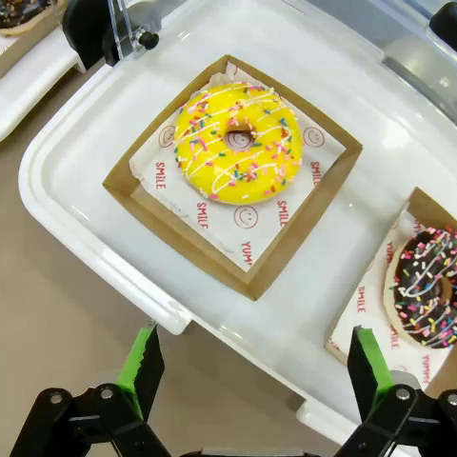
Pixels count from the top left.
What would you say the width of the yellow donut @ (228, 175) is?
Maybe 9.1 centimeters.

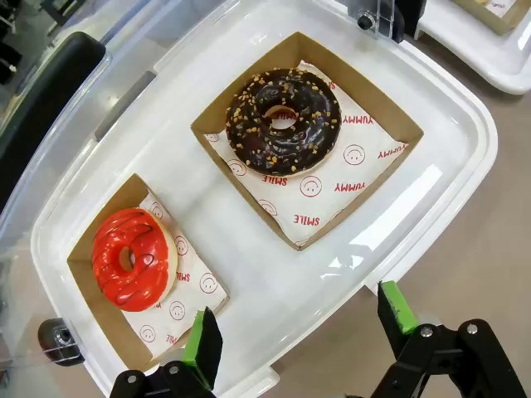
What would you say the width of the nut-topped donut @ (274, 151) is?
Maybe 9.4 centimeters.

